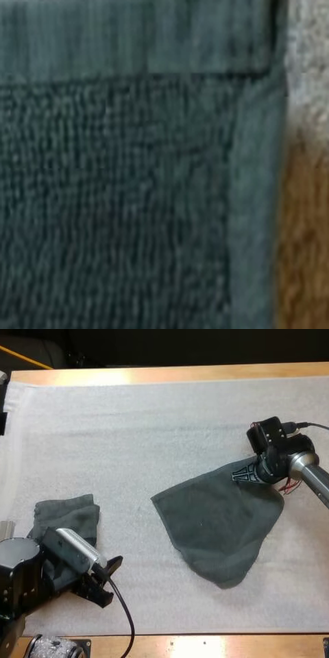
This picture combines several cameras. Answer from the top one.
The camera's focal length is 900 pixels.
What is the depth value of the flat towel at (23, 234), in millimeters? Approximately 144mm
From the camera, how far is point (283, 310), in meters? Approximately 0.166m
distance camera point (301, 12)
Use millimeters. Approximately 165mm
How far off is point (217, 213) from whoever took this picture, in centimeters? Approximately 14.0cm
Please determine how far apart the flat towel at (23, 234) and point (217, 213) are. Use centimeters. Approximately 3.1cm
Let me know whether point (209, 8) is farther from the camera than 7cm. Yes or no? Yes
